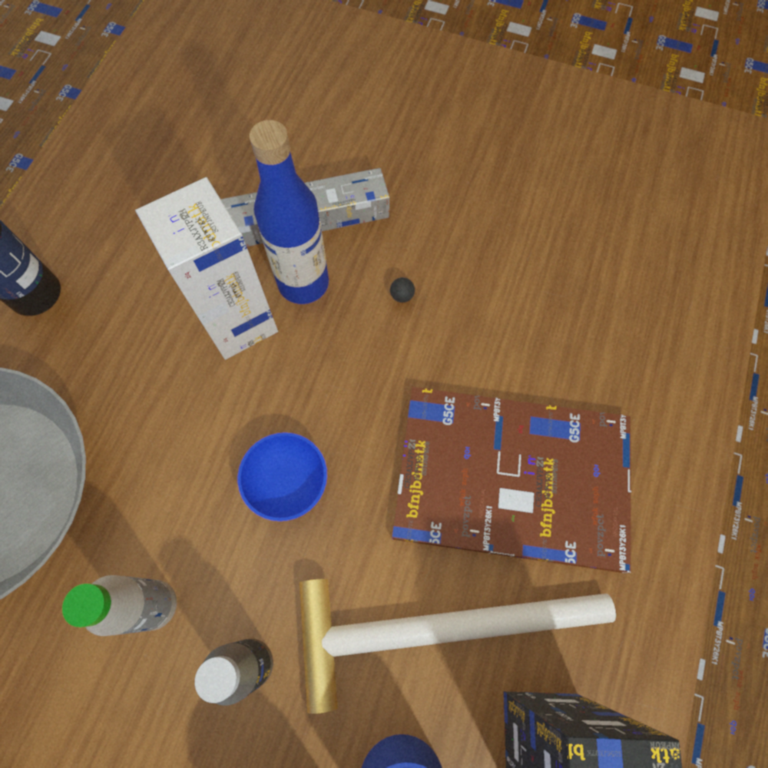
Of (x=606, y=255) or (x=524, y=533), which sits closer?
(x=524, y=533)

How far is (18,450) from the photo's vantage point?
62.2 centimetres

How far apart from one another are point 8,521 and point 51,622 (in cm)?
11.0

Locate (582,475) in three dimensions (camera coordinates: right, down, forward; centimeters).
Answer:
(19.9, 9.2, 60.4)

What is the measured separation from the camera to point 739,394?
653mm

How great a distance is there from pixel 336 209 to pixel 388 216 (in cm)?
7.3

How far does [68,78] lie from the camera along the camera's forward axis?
72.86 inches

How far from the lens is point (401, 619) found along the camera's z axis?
0.557m

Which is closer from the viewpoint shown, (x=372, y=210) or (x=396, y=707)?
(x=396, y=707)

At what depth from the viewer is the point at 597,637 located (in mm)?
568

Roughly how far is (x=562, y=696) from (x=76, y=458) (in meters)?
0.516

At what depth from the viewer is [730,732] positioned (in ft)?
4.118

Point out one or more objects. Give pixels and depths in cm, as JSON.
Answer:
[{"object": "hammer", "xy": [422, 631], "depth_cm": 54.5}, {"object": "box", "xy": [210, 265], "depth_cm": 50.8}]

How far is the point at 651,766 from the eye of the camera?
1.178 ft

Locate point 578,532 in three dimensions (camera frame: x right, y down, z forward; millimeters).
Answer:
(189, 144, 585)

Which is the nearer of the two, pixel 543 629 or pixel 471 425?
pixel 543 629

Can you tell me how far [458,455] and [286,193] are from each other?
300mm

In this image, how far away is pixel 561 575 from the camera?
0.587 meters
